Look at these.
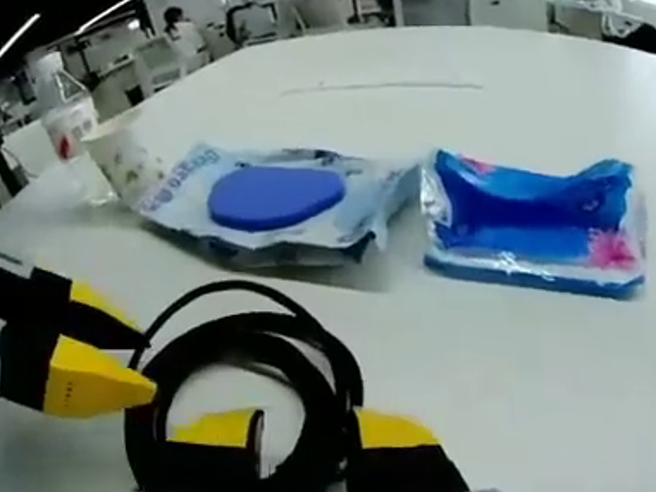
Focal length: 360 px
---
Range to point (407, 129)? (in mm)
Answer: 328 millimetres
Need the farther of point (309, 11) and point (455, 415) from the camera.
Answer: point (309, 11)
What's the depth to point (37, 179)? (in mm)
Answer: 512 millimetres
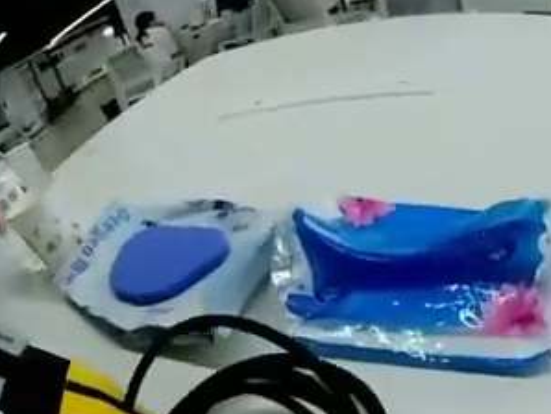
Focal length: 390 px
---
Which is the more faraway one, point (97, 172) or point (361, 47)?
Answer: point (361, 47)
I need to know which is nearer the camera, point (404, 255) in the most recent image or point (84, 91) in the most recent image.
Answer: point (404, 255) in the most recent image
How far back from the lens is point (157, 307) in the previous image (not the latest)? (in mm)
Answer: 202 millimetres
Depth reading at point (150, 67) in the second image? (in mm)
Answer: 2982 millimetres
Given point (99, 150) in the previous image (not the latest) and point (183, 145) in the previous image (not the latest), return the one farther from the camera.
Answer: point (183, 145) in the previous image (not the latest)
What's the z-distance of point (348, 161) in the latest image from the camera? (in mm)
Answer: 317 millimetres
